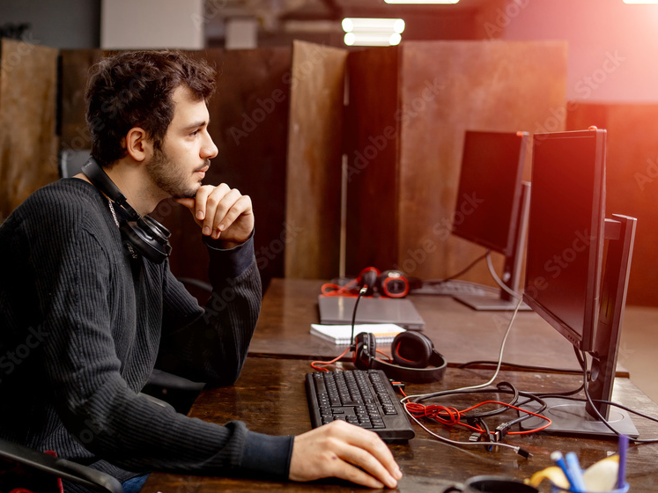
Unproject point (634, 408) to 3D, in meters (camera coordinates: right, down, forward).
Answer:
(0.60, 0.32, 1.31)

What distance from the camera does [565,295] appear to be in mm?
1256

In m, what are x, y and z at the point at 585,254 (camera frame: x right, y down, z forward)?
(0.43, 0.01, 1.12)

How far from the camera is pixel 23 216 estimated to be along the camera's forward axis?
3.94 ft

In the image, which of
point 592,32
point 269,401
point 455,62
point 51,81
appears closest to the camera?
point 269,401

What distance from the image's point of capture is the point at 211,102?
3.91 metres

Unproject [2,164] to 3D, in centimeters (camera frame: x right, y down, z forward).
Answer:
(-177, -45, 364)

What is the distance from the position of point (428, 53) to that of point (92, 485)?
2777 mm

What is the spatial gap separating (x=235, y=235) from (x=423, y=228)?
192 cm

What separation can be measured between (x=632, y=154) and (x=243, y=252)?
4.81 m

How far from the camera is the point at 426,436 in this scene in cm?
113

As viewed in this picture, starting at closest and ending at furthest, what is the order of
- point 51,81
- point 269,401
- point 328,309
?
point 269,401, point 328,309, point 51,81

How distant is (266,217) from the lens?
3.99m

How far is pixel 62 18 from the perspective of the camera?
16.2ft

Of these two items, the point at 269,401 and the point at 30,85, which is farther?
the point at 30,85

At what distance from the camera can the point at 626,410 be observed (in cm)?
127

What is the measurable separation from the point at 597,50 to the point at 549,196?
20.3 ft

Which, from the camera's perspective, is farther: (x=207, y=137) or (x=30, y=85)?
(x=30, y=85)

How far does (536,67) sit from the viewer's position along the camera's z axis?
3.24 meters

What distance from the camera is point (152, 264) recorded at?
155 cm

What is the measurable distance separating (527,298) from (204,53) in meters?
2.85

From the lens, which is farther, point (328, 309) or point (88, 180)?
point (328, 309)

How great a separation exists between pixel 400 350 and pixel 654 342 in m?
3.92
